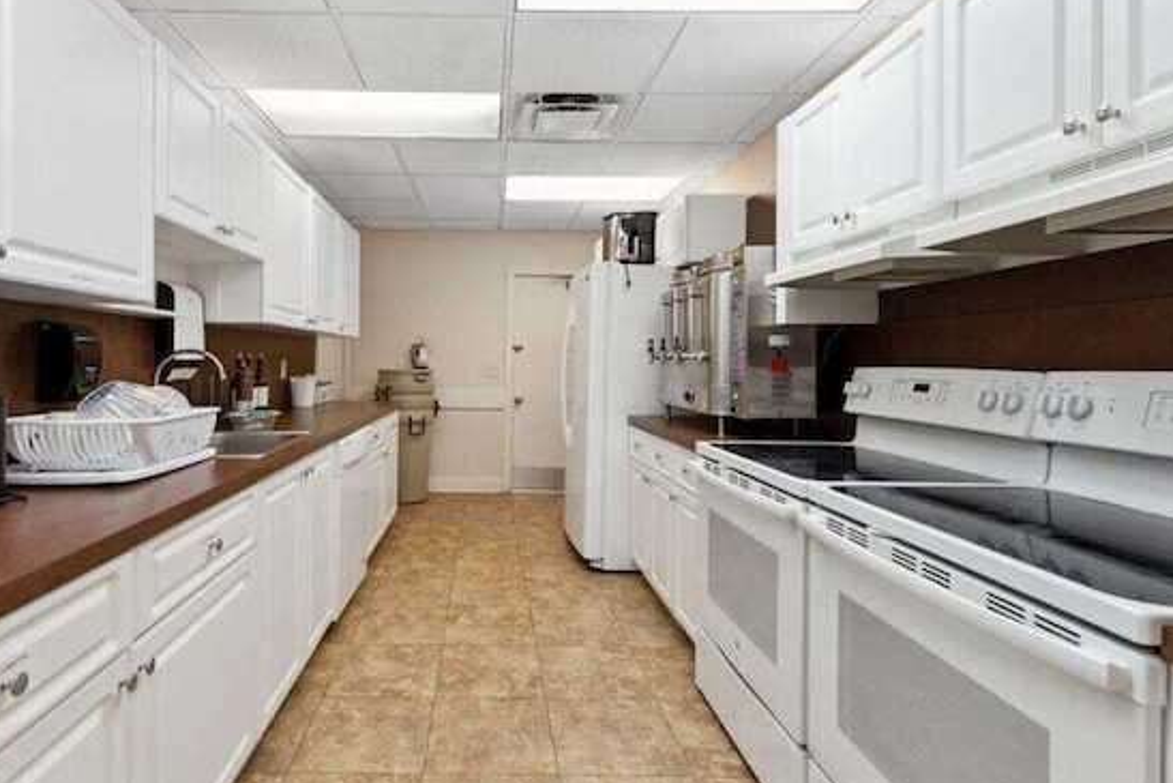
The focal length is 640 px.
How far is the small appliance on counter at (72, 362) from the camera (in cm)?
183.7
